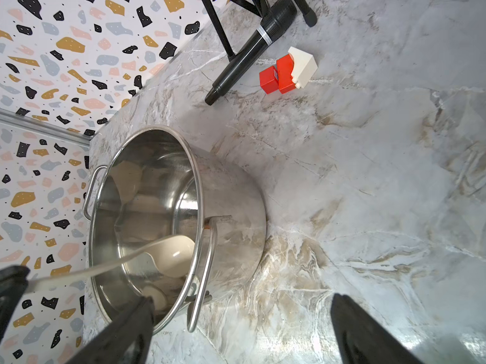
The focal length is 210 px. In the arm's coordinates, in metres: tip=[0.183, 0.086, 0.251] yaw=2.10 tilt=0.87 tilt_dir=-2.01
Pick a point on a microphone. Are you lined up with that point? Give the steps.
Microphone: at (277, 21)
Where the gripper would land if it went straight down: (343, 259)
Offset right in the image ~ -0.068 m
Offset up in the image ~ 0.378 m
Image right, in the arm's axes = (cos(yaw), sin(yaw)) = (cos(2.10), sin(2.10)) = (-0.505, 0.863)
Image up, in the arm's axes = (-sin(yaw), cos(yaw)) = (-0.863, -0.505)
Move = offset right * image right + offset up * image up = -0.068 * (-0.505, 0.863) + 0.378 * (-0.863, -0.505) = (-0.292, -0.250) m
New position = tip + move = (0.183, 0.086) + (-0.292, -0.250) = (-0.109, -0.164) m
Length of the move = sqrt((-0.292)**2 + (-0.250)**2) = 0.384 m
Lined up (within 0.02 m)? 0.384 >= 0.02, so no
